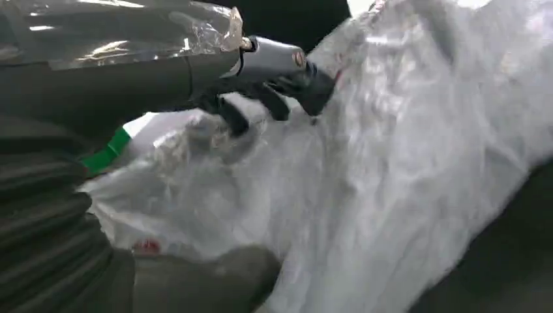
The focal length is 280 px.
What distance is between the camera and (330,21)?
0.247 meters

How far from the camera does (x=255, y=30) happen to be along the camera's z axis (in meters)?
0.261

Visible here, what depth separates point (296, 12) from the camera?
24.6 centimetres

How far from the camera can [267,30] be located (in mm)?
260

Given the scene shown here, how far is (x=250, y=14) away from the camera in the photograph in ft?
0.829
